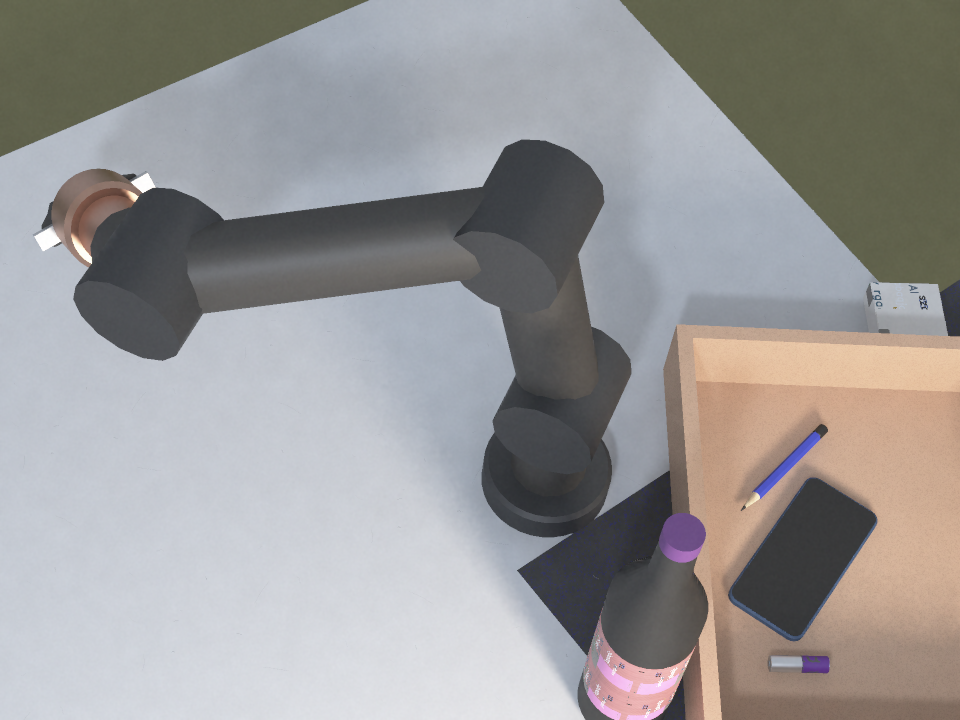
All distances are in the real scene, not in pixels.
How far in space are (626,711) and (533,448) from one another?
8.78 inches

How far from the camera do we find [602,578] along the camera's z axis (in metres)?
1.524

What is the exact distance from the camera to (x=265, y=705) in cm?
143.9

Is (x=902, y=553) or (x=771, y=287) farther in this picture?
(x=771, y=287)

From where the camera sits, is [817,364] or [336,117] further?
[336,117]

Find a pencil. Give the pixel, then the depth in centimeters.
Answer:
(786, 465), 158.5 centimeters

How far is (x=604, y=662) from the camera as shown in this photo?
4.436 ft

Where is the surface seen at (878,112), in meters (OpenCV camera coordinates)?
(0.684, -0.425, 3.013)

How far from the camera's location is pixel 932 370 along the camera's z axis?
1621 mm

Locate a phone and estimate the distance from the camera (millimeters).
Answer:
(802, 559), 1535 millimeters

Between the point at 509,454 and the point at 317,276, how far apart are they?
1.135 feet

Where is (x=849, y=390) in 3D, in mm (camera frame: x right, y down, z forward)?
(346, 29, 1645)

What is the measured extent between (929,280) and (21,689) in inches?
71.55

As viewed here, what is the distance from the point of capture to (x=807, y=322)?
168.8cm

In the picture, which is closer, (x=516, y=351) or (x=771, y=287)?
(x=516, y=351)

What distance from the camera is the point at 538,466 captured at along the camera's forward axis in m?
1.457

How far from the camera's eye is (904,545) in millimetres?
1560

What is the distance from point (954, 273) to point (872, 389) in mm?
1266

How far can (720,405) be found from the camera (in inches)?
63.98
